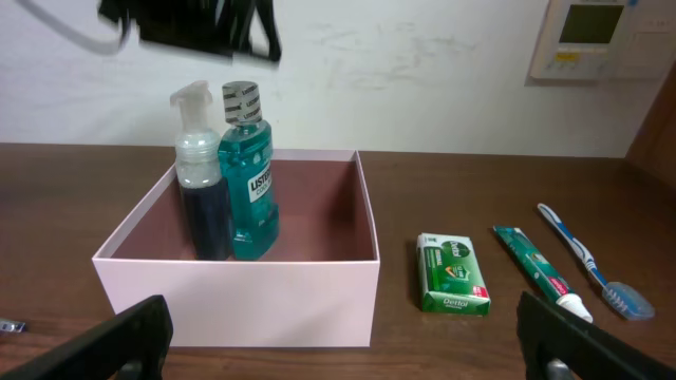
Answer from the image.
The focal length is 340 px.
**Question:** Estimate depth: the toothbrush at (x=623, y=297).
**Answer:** 31.3 cm

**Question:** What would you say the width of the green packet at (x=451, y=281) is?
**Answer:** 5.6 cm

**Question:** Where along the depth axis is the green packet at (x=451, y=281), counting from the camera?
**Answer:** 30.7 cm

